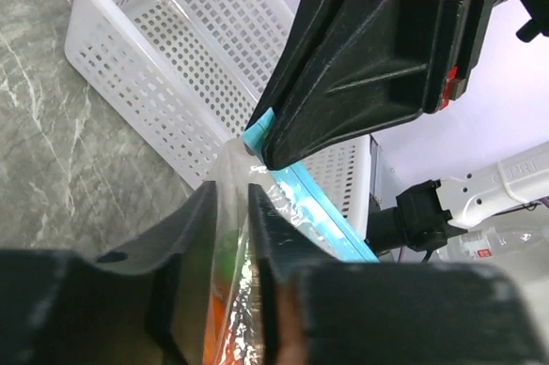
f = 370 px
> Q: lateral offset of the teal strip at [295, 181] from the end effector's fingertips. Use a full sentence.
I need to move sideways to line up with the teal strip at [295, 181], and the move is 2.7 cm right.
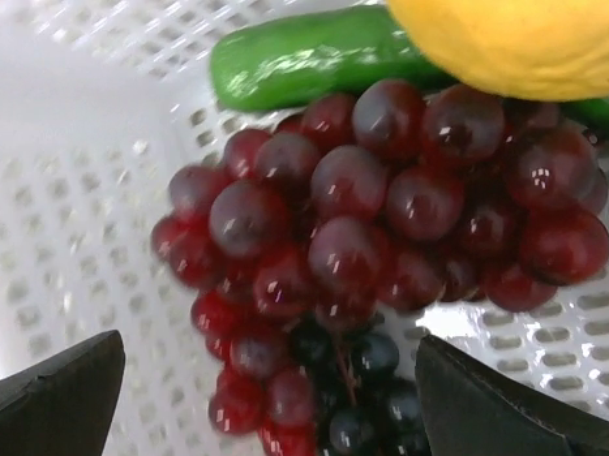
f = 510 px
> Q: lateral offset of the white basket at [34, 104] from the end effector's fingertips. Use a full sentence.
I need to move sideways to line up with the white basket at [34, 104], and the move is 8.5 cm left.
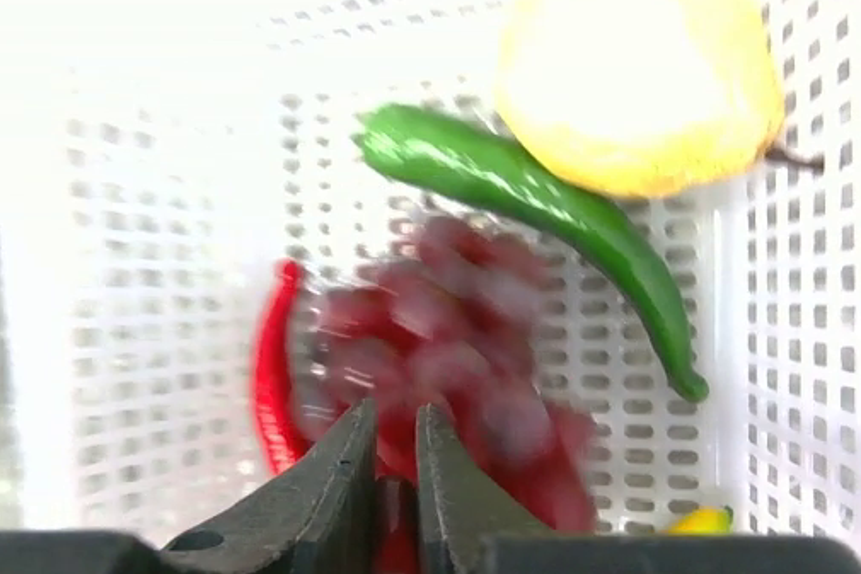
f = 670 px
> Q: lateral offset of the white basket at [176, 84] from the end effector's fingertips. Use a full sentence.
I need to move sideways to line up with the white basket at [176, 84], and the move is 9.0 cm left.
